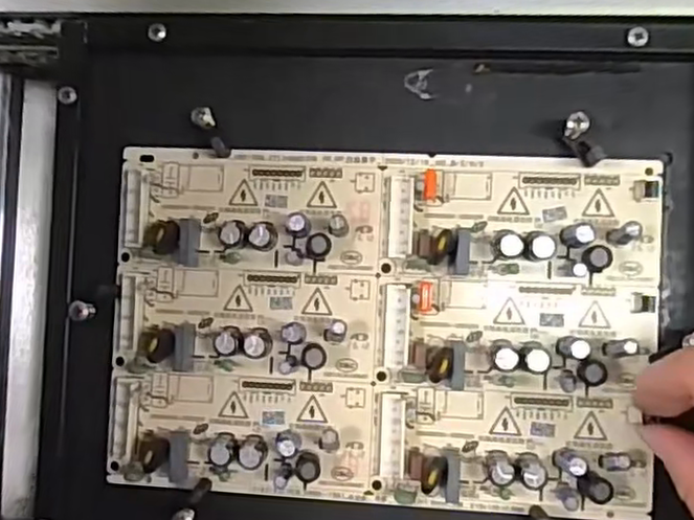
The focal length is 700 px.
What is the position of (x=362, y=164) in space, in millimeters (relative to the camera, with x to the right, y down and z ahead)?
(6, -37, 279)

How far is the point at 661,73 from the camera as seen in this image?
27.6cm

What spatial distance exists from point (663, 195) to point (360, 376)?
133 millimetres

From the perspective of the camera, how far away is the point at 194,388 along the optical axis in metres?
0.278

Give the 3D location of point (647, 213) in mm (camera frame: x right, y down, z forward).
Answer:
(113, -17, 273)

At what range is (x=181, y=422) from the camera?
278 millimetres

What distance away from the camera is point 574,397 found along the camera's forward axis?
0.272m

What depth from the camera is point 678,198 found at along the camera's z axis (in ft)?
0.900

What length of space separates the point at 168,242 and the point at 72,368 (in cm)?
6.4

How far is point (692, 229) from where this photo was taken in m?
0.273

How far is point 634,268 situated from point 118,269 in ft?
0.659

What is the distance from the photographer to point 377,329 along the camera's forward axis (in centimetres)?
27.7

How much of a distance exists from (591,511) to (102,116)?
244mm

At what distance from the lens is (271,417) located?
10.89 inches

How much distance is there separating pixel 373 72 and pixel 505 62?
0.051m

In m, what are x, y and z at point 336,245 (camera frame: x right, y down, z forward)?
(-0.004, -0.006, 0.278)

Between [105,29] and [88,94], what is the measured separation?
26 millimetres

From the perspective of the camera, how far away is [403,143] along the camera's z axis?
27.9cm
